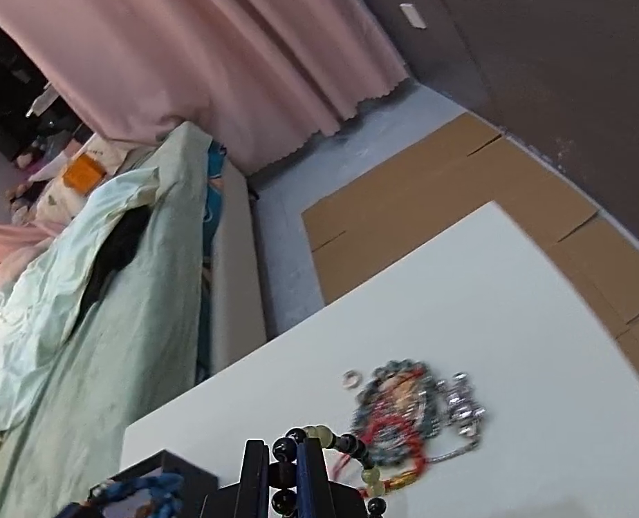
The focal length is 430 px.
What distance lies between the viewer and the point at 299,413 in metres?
0.30

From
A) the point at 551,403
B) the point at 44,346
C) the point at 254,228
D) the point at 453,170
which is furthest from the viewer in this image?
the point at 254,228

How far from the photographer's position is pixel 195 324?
72.1 centimetres

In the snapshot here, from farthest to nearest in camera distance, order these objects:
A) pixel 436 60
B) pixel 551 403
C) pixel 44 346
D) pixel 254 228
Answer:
pixel 254 228 → pixel 436 60 → pixel 44 346 → pixel 551 403

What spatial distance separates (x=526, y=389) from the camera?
218mm

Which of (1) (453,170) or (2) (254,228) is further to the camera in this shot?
(2) (254,228)

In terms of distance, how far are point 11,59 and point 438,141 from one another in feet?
7.46

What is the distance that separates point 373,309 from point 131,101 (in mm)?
1458

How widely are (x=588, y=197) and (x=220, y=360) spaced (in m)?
0.86

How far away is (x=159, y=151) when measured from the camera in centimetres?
138.8

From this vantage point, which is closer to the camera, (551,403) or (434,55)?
(551,403)

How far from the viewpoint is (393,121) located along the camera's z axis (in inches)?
62.00

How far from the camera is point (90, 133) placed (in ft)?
6.04

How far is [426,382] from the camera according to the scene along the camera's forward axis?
0.25 meters

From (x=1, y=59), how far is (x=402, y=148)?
2.15 metres

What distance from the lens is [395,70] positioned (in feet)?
5.22

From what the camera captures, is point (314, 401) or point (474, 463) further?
point (314, 401)

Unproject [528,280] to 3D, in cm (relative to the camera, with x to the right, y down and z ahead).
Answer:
(14.1, 0.9, 26.5)

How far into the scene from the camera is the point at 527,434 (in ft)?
0.65

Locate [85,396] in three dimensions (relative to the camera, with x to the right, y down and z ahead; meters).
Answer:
(-0.352, 0.195, 0.548)

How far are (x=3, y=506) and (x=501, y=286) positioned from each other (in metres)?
0.80

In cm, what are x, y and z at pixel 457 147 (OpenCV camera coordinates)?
(41.7, -35.1, 122.5)

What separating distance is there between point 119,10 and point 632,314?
174.4cm
